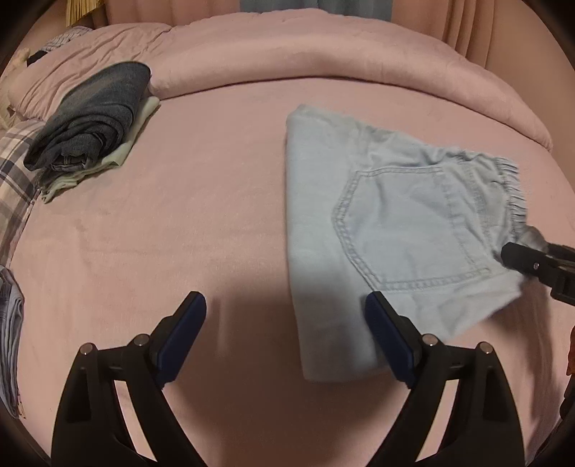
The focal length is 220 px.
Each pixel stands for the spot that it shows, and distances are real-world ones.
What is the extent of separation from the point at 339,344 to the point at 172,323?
8.4 centimetres

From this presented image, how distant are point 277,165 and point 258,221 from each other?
0.214 feet

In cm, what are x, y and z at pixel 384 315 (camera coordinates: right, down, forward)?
(4.5, 3.7, 8.9)

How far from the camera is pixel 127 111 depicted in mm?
205

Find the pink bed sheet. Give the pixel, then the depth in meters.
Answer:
[187,223], 0.166 meters

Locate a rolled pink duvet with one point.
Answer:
(323,60)

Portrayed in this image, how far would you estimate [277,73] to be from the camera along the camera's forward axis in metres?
0.303

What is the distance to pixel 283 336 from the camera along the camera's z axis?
12.1 centimetres

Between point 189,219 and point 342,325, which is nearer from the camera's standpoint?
point 342,325

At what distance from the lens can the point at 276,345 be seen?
0.386ft

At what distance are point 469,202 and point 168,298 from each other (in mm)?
252

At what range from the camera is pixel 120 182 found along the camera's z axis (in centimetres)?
20.3

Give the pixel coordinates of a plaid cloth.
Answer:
[15, 176]

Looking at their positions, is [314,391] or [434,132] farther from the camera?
[434,132]

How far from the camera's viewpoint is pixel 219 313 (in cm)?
12.8

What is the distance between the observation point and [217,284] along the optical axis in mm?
139

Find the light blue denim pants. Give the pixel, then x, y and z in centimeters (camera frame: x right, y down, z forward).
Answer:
(388,230), at (7.0, -0.3, 13.9)

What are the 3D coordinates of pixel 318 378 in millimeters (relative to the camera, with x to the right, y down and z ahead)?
(17, 78, 99)

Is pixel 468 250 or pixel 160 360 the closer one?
pixel 160 360

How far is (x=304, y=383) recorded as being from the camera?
0.105 metres

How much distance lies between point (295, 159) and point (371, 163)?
64 millimetres
